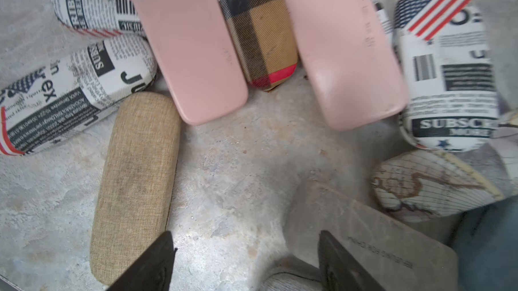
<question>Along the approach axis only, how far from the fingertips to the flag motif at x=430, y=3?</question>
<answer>Approx. 155 mm</answer>
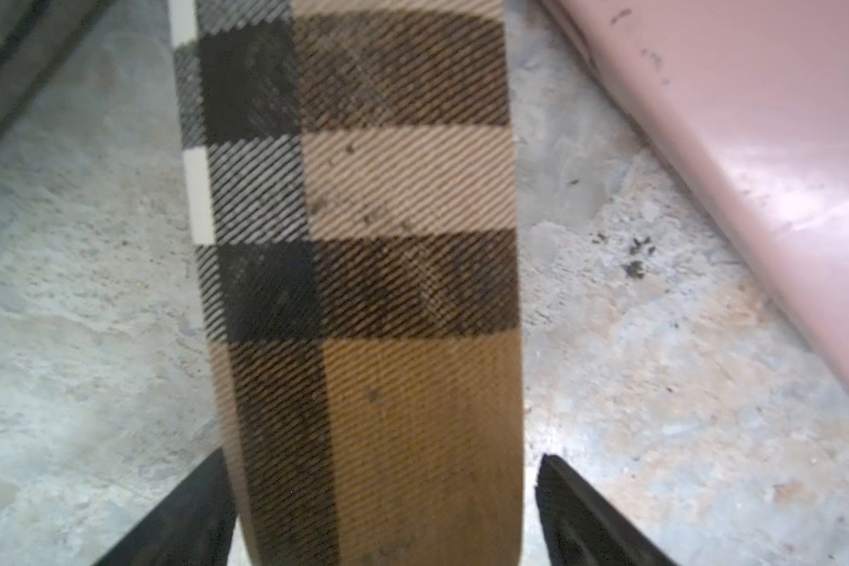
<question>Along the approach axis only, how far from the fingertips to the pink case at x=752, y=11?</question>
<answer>Approx. 31 mm</answer>
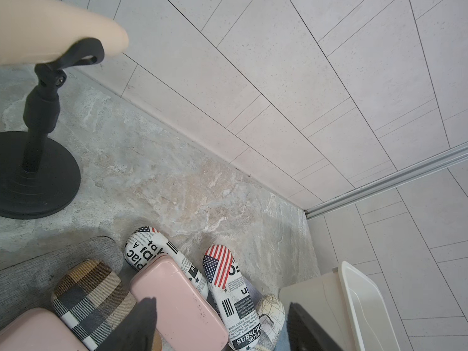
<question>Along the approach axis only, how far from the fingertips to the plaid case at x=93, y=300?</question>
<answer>Approx. 84 mm</answer>
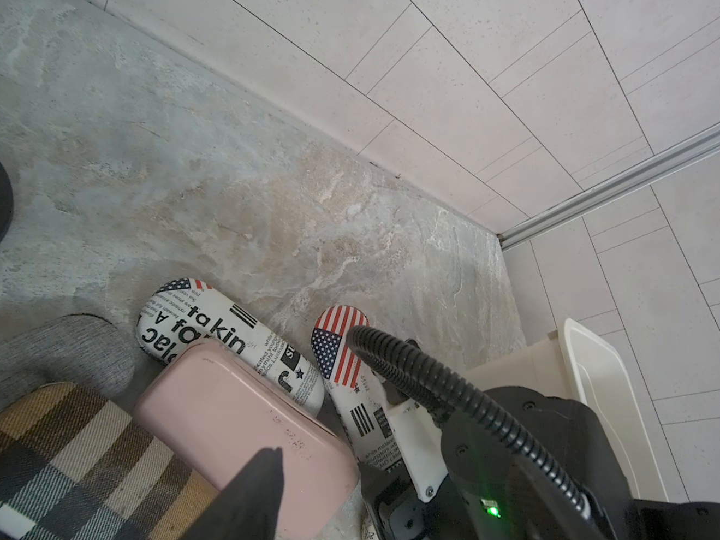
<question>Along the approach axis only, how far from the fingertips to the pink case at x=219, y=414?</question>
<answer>Approx. 110 mm</answer>
